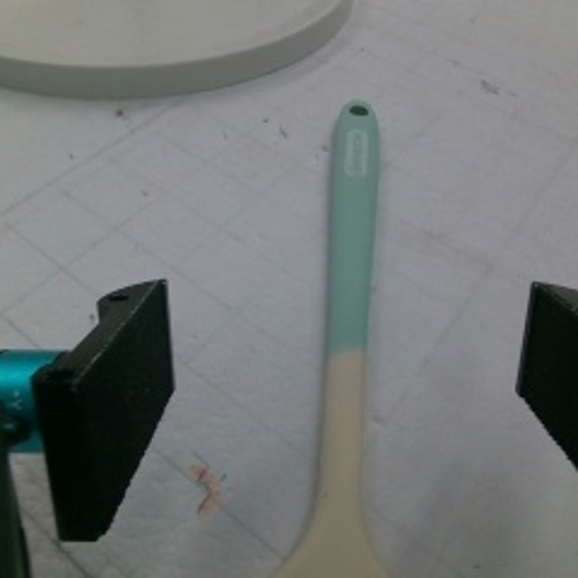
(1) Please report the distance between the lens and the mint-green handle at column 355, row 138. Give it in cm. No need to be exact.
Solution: 18 cm.
